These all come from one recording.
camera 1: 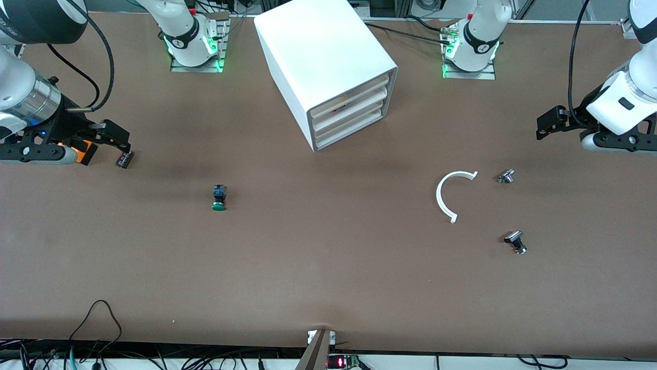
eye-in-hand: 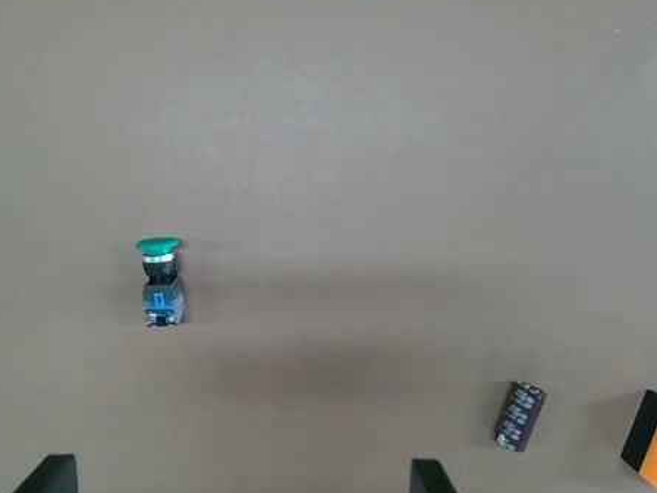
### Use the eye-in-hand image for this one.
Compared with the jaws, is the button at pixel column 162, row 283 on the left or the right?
left

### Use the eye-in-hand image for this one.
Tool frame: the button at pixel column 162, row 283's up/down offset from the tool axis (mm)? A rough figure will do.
up by 3

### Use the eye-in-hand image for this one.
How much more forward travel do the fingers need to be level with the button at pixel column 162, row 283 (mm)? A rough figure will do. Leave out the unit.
353

